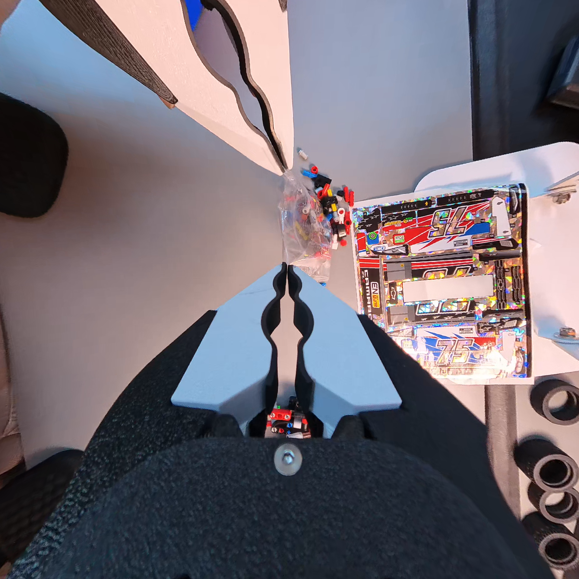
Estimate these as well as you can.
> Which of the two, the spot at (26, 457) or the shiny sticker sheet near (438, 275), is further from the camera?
the spot at (26, 457)
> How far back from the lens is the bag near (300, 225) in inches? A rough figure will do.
7 inches
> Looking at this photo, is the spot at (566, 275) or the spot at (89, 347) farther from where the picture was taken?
the spot at (89, 347)
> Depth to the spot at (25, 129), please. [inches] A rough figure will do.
11 inches
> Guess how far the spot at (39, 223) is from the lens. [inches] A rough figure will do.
12 inches
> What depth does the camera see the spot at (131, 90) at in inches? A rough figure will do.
11 inches
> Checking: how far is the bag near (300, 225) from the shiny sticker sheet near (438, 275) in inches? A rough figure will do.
7 inches
